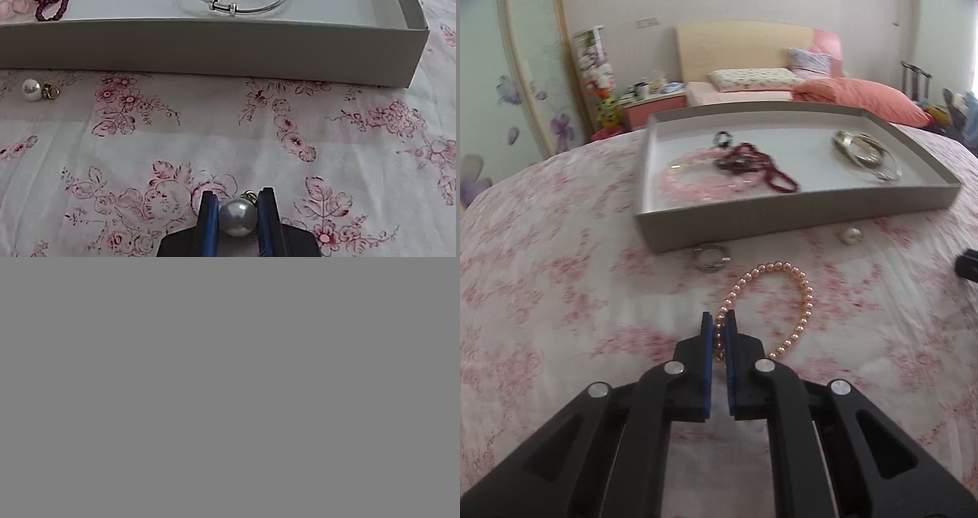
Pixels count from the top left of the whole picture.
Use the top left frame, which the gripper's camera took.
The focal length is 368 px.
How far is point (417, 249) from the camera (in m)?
0.115
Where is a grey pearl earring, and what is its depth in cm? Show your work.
Position in the image: (237, 218)
Edges: (238, 195), (238, 237)
Size in the image = 237 - 195 = 42 px
Real size: about 1.4 cm
Depth = focal length * real size / size in the image = 368 * 1.4 / 42 = 12.3 cm
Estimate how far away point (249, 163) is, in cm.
14.3
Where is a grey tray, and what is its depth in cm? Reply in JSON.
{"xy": [144, 49], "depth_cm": 16.1}
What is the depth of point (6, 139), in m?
0.155
